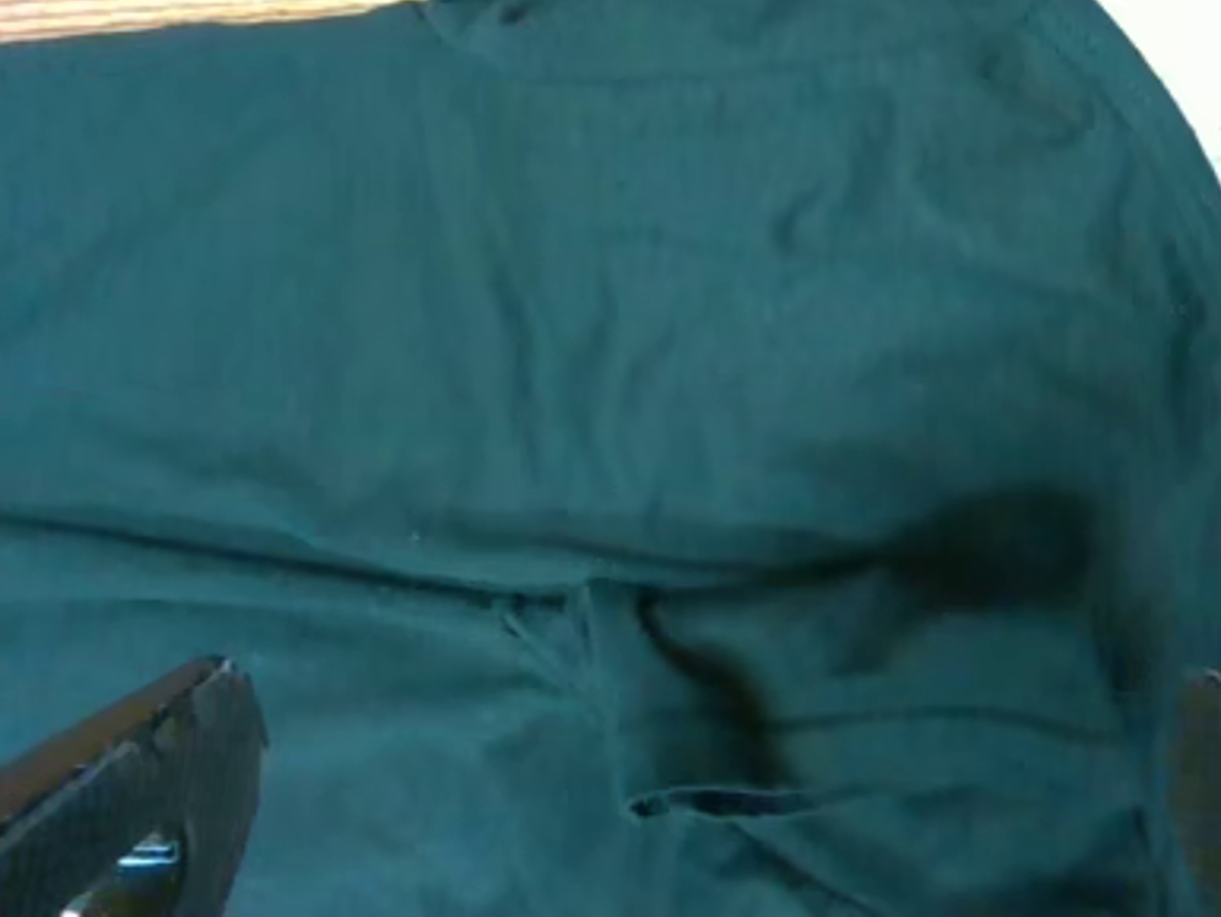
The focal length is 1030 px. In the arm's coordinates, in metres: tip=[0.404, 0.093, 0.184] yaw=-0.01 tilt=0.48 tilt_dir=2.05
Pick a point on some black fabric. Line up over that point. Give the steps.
Black fabric: at (588, 350)
Spot straight below the gripper: (877, 464)
Gap right in the picture ≈ -0.084 m
Gap up in the picture ≈ 0.030 m
Picture right, in the arm's axes = (cos(yaw), sin(yaw)) = (cos(-0.01), sin(-0.01)) = (1.000, -0.010)
Picture up, in the arm's axes = (-sin(yaw), cos(yaw)) = (0.010, 1.000)
Move = gap right × picture right + gap up × picture up = -0.084 × (1.000, -0.010) + 0.030 × (0.010, 1.000) = (-0.084, 0.031) m
Target = tip + move = (0.404, 0.093) + (-0.084, 0.031) = (0.320, 0.124) m
Length of the move = √((-0.084)² + 0.031²) = 0.090 m
Lined up already (within 0.02 m)? 0.090 ≥ 0.02, so no
